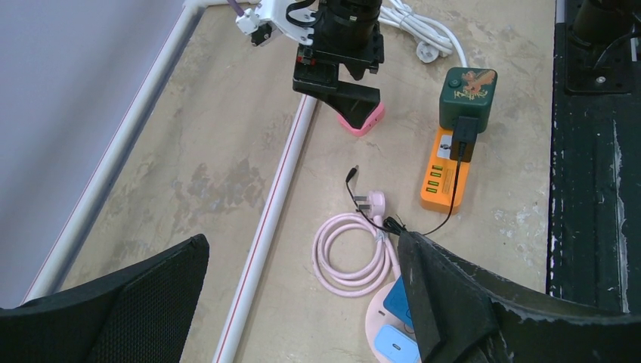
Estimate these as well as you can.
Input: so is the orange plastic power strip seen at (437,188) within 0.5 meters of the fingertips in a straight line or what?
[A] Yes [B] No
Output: [A] Yes
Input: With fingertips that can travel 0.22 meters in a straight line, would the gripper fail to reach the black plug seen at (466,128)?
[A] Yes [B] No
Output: [A] Yes
